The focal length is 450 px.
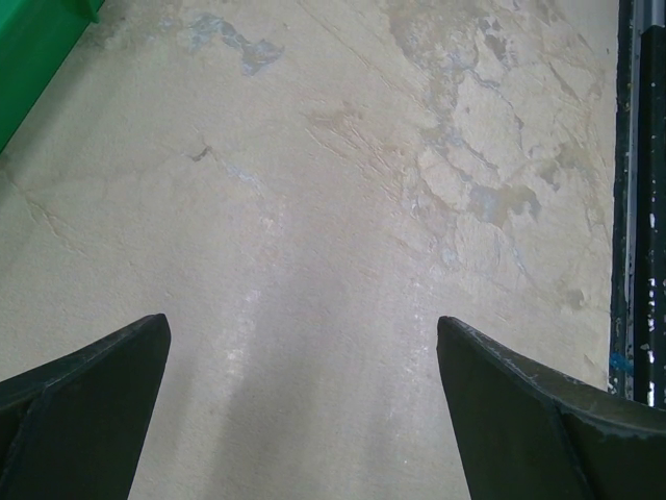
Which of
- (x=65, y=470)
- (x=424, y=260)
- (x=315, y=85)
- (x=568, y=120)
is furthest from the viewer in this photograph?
(x=568, y=120)

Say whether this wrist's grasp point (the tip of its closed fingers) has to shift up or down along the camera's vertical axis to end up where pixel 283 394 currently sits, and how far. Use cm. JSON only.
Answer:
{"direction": "down", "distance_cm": 4.5}

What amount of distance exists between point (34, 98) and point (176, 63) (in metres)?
0.079

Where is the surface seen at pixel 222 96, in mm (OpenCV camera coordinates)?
(-66, -91, 265)

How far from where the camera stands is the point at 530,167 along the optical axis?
0.292m

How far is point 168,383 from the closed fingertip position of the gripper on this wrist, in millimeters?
98

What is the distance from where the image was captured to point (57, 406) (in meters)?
0.084

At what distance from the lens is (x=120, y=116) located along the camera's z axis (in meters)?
0.249

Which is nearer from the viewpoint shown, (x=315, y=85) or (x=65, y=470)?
(x=65, y=470)

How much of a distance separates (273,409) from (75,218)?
0.139 m

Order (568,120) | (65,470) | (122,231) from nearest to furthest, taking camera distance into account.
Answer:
(65,470) < (122,231) < (568,120)

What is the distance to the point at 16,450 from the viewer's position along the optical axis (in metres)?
0.073

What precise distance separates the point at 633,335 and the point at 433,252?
129 mm

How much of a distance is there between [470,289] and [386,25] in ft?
0.615

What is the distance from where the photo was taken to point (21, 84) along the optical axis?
22.0cm

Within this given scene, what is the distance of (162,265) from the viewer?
22.7cm

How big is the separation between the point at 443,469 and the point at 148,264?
179mm

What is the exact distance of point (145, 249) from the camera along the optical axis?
22.7 centimetres

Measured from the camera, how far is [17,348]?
0.202 metres

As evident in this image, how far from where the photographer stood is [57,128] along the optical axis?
0.239m

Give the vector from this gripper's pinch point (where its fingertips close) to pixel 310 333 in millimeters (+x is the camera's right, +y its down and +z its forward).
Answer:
(-1, 18, 82)

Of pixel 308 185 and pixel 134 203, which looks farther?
pixel 308 185

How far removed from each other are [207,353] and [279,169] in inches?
4.28

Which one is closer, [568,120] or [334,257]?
[334,257]

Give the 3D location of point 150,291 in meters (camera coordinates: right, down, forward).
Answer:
(-0.091, 0.020, 0.221)

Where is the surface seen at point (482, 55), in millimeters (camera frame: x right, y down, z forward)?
(104, -136, 316)

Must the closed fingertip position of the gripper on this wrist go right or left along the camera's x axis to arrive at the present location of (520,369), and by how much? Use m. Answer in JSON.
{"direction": "right", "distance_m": 0.051}
